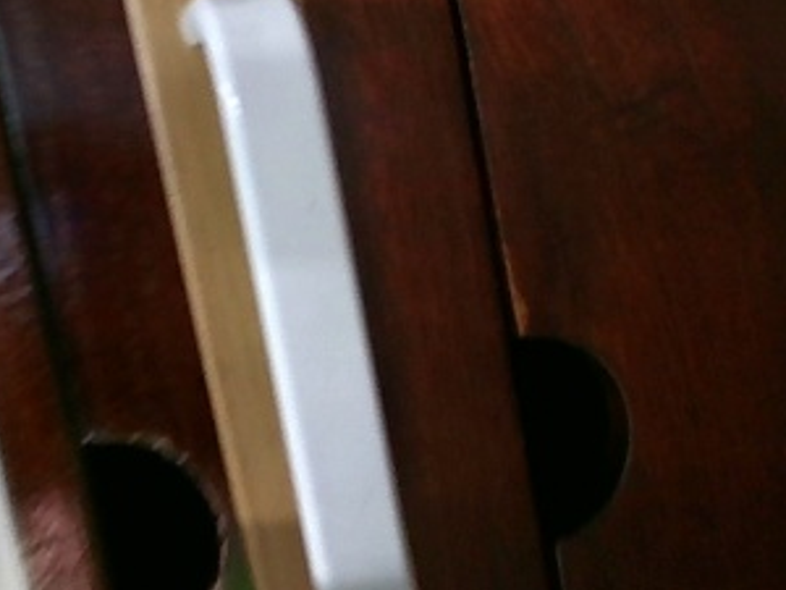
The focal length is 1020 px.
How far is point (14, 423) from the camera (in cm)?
17.1
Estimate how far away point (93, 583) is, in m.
0.177
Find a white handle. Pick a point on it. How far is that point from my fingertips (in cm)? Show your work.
Where the fingertips would meet: pixel (233, 570), depth: about 16.3 cm
White handle: pixel (252, 32), depth: about 14.6 cm
Ahead = object depth - fingertip depth = 14.6 - 16.3 = -1.7 cm
Right of the fingertips: about 0.4 cm
Down from the fingertips: about -8.3 cm
Distance = sqrt(ahead^2 + right^2 + down^2) = sqrt((-1.7)^2 + 0.4^2 + (-8.3)^2) = 8.5 cm
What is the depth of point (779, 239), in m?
0.193
